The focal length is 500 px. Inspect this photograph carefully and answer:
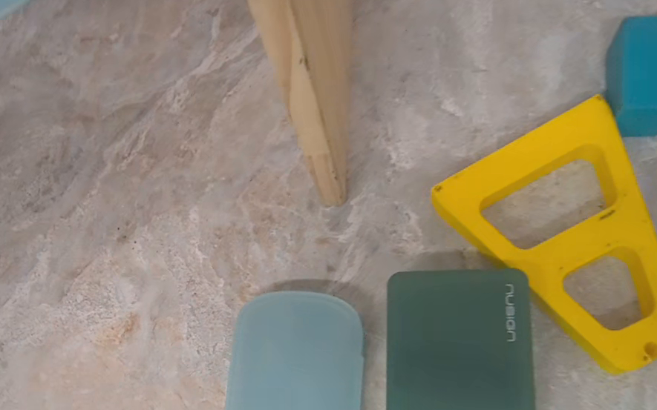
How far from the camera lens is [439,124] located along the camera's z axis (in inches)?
12.80

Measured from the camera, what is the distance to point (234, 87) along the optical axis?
363 millimetres

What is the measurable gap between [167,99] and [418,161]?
0.184 m

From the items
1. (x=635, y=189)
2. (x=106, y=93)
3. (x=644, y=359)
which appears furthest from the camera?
(x=106, y=93)

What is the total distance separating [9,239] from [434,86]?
0.314 metres

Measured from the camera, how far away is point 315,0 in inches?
8.88

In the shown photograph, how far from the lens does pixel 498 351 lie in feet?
0.819

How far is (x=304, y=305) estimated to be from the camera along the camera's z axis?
0.285 m

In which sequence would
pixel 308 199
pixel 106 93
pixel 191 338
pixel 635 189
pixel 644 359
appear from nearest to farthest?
pixel 644 359
pixel 635 189
pixel 191 338
pixel 308 199
pixel 106 93

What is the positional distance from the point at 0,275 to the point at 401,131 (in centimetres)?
29.7

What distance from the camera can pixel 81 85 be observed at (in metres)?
0.390

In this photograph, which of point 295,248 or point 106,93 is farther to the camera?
point 106,93

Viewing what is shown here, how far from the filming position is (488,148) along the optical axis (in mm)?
315

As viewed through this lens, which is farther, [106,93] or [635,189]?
[106,93]

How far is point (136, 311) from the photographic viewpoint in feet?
1.022

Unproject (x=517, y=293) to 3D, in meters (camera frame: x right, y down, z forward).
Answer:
(0.092, 0.043, 0.258)

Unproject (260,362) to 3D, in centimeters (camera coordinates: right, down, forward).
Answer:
(-4.0, 8.5, 27.3)

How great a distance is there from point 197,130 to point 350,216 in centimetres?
12.5

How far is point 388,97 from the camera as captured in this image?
338mm

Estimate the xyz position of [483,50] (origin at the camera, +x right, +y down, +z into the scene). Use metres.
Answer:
(0.090, -0.082, 0.338)

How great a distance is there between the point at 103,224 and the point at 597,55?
1.053 ft

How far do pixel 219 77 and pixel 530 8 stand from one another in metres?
0.200

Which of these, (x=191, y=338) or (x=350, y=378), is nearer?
(x=350, y=378)
